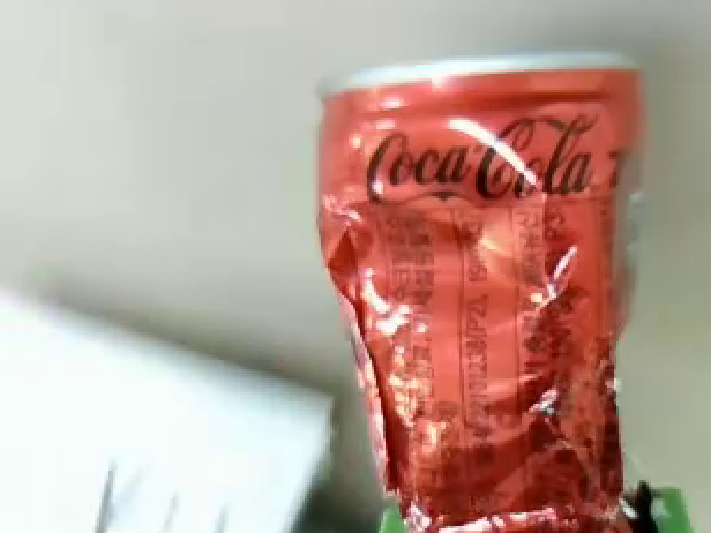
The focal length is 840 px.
The distance from the camera to the red can at 495,388 is 0.112 metres.
The depth at pixel 61,402 is 0.247 metres.
Measured from the camera, pixel 259,107 is 0.248 metres away.
Pixel 689,91 lies at roughly 0.208 metres from the camera.
